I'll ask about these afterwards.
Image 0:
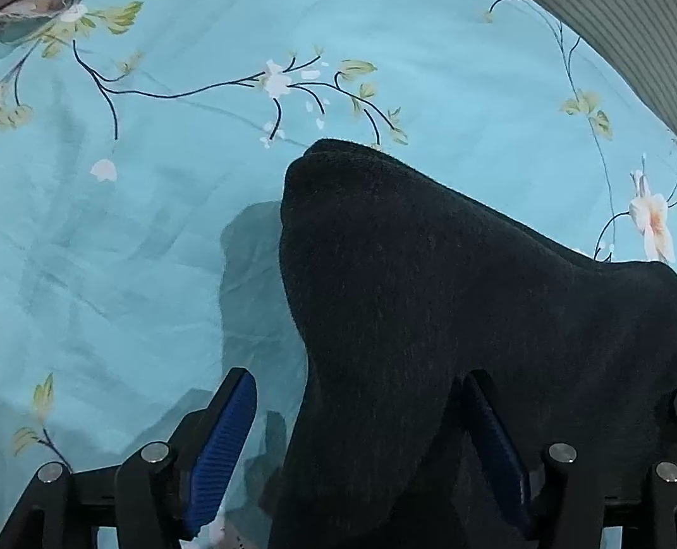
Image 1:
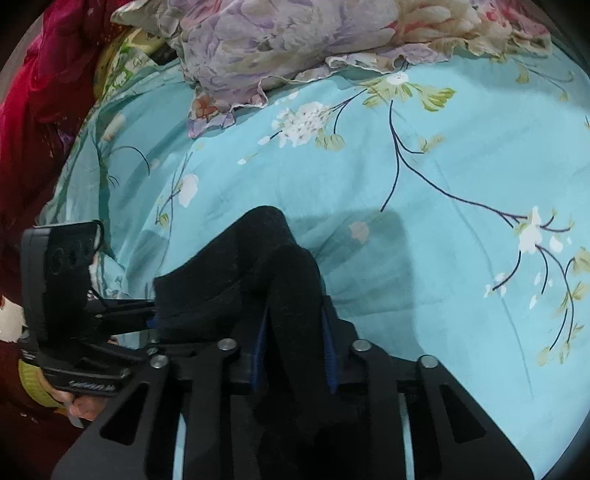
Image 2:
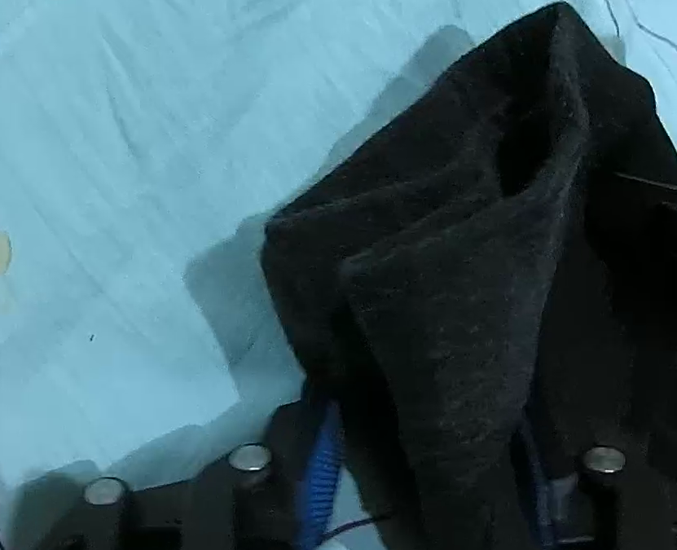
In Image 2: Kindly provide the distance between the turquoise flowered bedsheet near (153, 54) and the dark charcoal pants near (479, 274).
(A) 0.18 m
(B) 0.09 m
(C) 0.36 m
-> B
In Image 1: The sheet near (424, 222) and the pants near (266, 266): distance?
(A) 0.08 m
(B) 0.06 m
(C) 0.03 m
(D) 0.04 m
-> A
